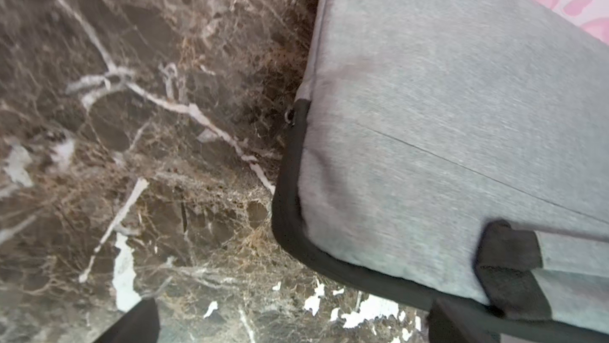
Approach-axis distance from fingertips to the grey fabric at column 477, row 116, please. Use centimeters. Number only.
=> 11.8
From the wrist camera view, is the grey fabric at column 477, row 116 on the gripper's left side?
=> No.
In the tool frame, what's the up-or-down component of the offset to the grey fabric at column 477, row 116 from the tool axis, in centimeters? Number only. Use signs: + is down.
=> -2.2
